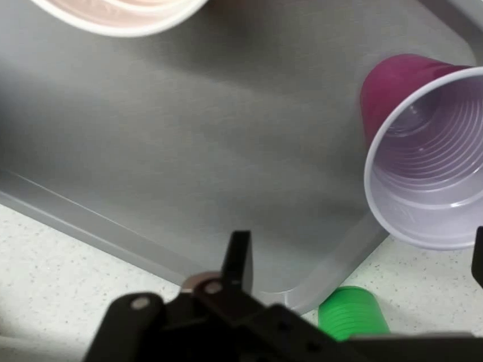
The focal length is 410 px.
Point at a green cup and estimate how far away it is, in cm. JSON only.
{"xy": [351, 313], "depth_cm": 35.4}
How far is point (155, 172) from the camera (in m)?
0.321
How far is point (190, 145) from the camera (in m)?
0.310
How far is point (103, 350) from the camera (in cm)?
8.9
